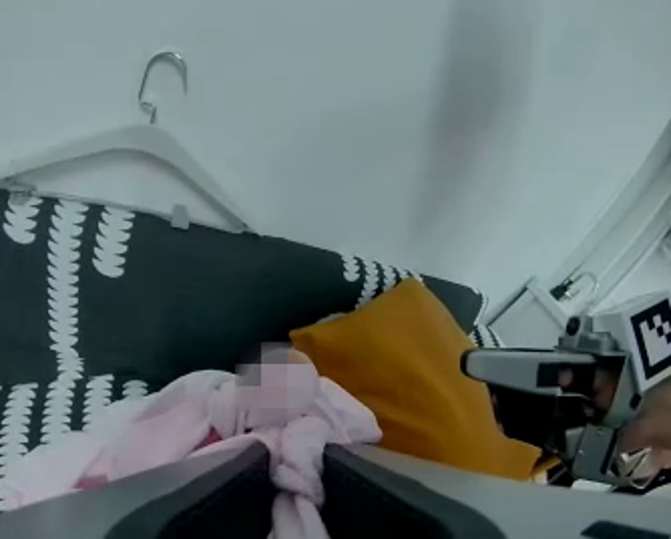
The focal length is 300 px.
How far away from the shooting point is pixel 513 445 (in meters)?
0.492

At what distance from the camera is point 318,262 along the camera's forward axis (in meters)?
0.599

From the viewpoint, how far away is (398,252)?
0.762 meters

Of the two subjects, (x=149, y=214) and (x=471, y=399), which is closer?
(x=149, y=214)

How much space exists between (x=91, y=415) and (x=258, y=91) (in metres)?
0.558

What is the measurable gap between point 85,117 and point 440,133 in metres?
0.604

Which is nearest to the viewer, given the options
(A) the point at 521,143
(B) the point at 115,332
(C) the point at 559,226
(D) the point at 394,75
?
(B) the point at 115,332

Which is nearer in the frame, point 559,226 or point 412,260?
point 412,260

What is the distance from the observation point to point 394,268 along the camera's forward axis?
774 mm

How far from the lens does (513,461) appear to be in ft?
1.556

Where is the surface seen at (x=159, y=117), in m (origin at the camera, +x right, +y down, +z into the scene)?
(-0.223, -0.206, 0.340)

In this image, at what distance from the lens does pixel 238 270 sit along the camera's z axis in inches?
19.25

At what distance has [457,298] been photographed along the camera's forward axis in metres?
0.986

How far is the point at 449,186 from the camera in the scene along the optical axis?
697 millimetres

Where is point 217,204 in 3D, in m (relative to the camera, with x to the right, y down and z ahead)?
(-0.182, -0.106, 0.450)

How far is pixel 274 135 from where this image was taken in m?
0.440

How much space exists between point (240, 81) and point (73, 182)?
26.6 cm

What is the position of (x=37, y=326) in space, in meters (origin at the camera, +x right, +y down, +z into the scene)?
(-0.424, 0.073, 0.305)

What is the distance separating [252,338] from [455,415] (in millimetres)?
387

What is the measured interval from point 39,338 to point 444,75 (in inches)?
31.39

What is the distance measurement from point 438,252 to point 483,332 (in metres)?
0.470

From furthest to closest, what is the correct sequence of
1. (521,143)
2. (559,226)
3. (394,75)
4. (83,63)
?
1. (559,226)
2. (521,143)
3. (394,75)
4. (83,63)
